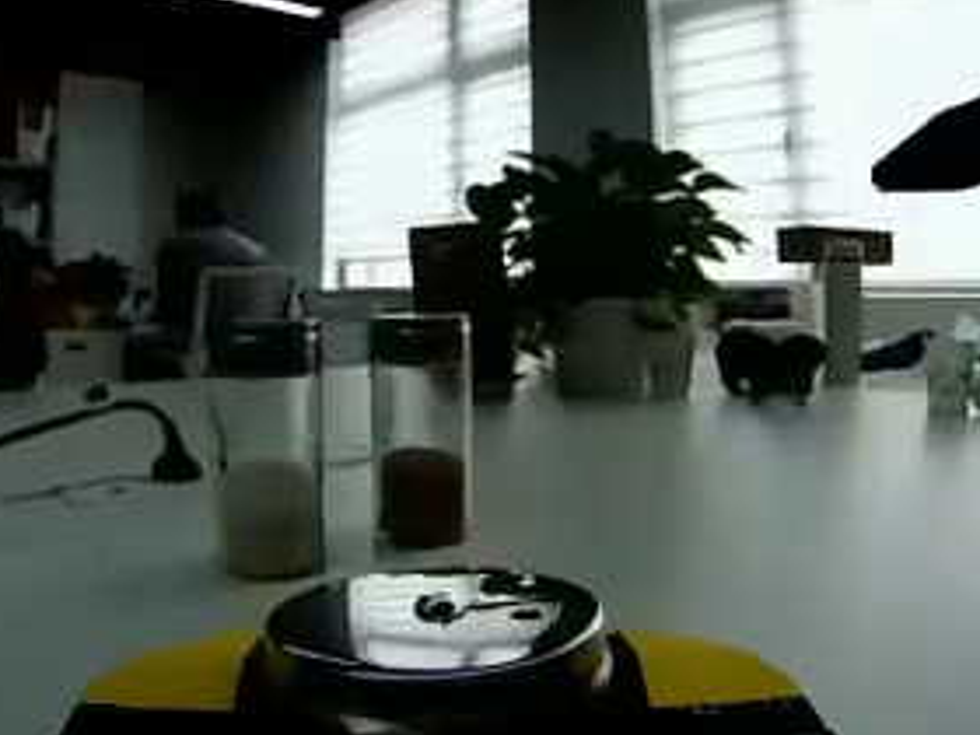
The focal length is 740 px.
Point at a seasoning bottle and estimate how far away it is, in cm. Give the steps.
Location: (418, 355)
Edges: (372, 432), (467, 432)
Size in the image = 467 - 372 = 95 px
Physical size ≈ 5.0 cm
Depth = focal length * physical size / size in the image = 740 * 5.0 / 95 = 38.9 cm
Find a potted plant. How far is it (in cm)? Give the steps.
Location: (614, 236)
Edges: (514, 307), (730, 226)
Size in the image = sqrt((730 - 514)^2 + (307 - 226)^2) = 231 px
Physical size ≈ 32.7 cm
Depth = focal length * physical size / size in the image = 740 * 32.7 / 231 = 104.8 cm
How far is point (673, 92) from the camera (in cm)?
268.7
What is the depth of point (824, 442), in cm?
61.7
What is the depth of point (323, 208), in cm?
444.3
